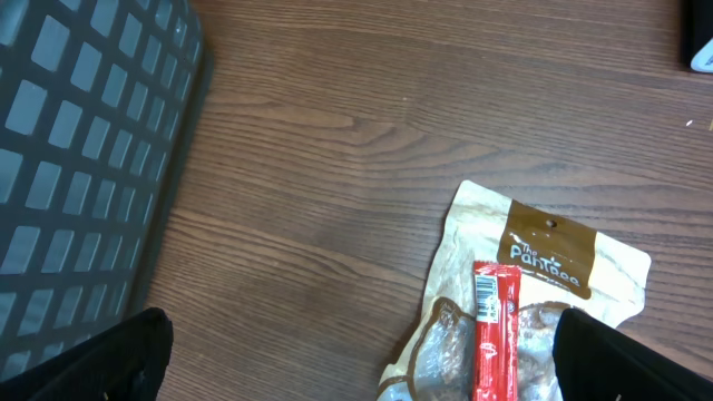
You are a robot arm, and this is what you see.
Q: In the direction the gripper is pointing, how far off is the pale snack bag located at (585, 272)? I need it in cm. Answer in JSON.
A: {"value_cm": 14.7}
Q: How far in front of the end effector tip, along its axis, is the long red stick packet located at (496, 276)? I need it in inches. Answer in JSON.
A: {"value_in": 5.6}
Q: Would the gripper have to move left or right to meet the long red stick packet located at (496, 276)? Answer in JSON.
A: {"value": "right"}
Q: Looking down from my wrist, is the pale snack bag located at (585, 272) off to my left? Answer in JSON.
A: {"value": false}
